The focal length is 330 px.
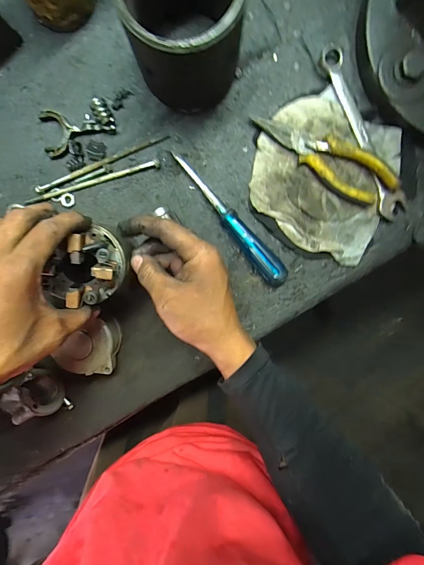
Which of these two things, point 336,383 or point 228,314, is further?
point 336,383

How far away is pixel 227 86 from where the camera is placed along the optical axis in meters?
0.39

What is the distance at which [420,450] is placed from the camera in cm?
139.2

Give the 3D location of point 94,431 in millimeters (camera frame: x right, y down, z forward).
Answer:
(-157, 200, 447)

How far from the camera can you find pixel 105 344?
15.57 inches

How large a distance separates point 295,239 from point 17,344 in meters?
0.31

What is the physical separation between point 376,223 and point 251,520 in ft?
1.16

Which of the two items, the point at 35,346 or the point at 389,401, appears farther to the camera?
the point at 389,401

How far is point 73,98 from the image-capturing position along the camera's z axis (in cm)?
38.7

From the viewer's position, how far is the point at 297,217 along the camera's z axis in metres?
0.40

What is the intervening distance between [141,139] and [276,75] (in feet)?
0.58

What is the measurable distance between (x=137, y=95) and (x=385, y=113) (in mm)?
285

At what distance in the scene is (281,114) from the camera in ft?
1.27

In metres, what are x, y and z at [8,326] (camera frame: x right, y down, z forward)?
(-0.144, 0.031, 0.237)

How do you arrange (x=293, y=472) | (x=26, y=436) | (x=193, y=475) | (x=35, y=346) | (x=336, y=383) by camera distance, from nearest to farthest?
(x=35, y=346) → (x=293, y=472) → (x=193, y=475) → (x=26, y=436) → (x=336, y=383)

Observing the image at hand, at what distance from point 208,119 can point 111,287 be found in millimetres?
233

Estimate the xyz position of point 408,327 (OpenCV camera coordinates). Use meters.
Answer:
(0.807, 0.185, 1.370)

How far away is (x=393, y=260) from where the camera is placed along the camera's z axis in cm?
122.9

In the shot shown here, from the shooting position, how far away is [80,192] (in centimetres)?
40.1

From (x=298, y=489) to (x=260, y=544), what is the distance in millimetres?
91

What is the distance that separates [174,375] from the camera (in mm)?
439

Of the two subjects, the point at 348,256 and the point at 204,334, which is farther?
the point at 348,256

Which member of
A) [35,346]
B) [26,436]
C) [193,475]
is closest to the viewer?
[35,346]
